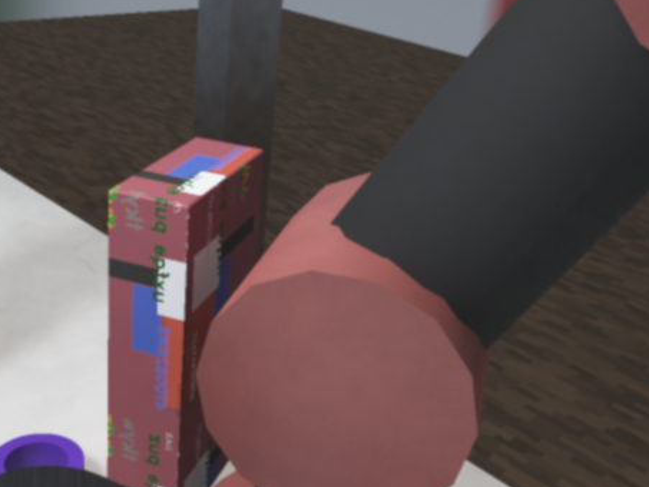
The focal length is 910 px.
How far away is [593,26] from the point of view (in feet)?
0.90

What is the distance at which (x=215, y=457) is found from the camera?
0.48 metres

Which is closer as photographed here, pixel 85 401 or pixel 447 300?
pixel 447 300

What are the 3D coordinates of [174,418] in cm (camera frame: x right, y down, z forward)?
(-6.9, 8.1, 42.1)

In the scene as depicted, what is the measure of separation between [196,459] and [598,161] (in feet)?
0.85

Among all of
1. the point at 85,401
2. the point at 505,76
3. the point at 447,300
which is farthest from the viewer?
the point at 85,401

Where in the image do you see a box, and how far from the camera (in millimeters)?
(168, 315), 401 millimeters

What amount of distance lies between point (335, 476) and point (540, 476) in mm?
1497

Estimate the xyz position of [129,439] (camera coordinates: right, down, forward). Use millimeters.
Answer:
(-93, 93, 433)

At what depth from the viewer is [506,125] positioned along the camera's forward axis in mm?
292

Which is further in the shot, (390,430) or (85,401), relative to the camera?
(85,401)

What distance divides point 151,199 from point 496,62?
6.29 inches

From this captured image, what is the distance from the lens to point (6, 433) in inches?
20.14

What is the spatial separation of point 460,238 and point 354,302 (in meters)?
0.04

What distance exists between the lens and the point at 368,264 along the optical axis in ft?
1.03

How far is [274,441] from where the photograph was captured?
1.098 feet

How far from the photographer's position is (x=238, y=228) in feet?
1.46

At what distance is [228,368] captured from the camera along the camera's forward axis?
1.074ft
